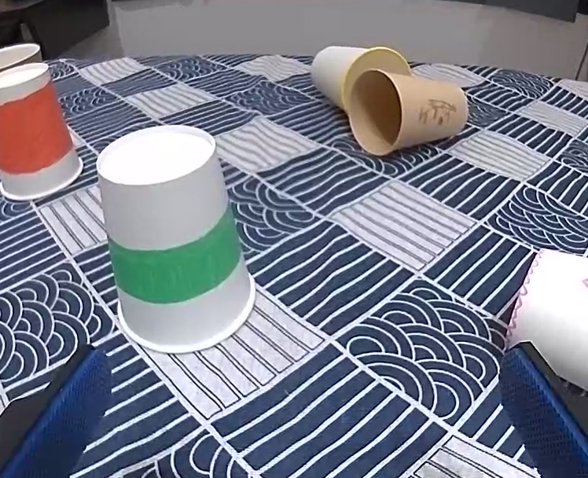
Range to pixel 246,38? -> 1.099 metres
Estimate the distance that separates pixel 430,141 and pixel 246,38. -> 0.843 metres
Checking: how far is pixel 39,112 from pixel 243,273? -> 0.206 metres
